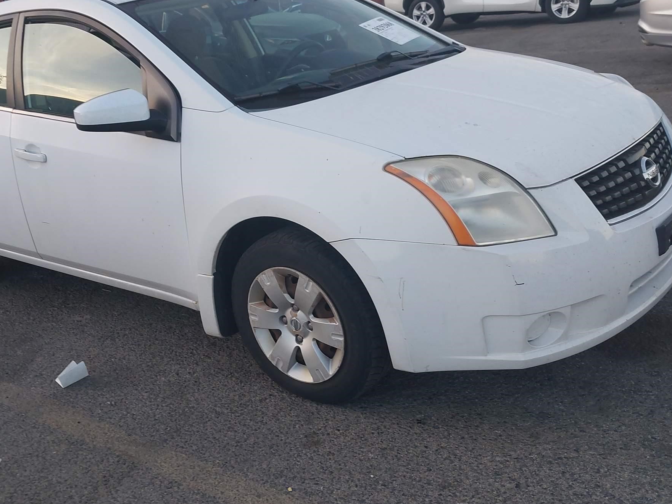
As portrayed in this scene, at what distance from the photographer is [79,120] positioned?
10.7ft

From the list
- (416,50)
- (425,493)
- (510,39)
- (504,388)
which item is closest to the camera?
(425,493)

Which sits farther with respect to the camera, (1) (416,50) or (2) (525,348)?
(1) (416,50)

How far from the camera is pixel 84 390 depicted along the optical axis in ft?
12.0

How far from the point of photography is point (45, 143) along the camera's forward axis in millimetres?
3812

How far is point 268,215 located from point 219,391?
0.89 m

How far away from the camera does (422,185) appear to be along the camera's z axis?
284 cm

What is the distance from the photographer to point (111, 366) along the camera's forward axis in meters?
3.86

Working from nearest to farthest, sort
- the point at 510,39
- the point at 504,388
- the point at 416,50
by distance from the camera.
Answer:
the point at 504,388 < the point at 416,50 < the point at 510,39

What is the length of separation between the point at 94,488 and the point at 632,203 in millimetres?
2194

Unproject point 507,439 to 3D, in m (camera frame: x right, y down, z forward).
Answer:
(0.61, 0.67, 3.04)

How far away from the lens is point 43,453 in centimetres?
320

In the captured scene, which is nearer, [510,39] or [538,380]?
[538,380]

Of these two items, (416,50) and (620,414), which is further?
(416,50)

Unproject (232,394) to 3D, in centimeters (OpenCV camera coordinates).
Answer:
(-44, 60, 351)

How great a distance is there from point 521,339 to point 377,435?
66 cm

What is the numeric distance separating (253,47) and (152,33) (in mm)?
446

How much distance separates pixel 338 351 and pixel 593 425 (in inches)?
37.3

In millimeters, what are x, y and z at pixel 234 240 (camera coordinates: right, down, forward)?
(-409, -45, 3346)

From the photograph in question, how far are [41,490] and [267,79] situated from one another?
1.85 metres

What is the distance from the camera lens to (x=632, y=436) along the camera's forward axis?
117 inches

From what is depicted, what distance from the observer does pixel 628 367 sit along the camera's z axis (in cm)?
341

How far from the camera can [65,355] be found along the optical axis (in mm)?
4001
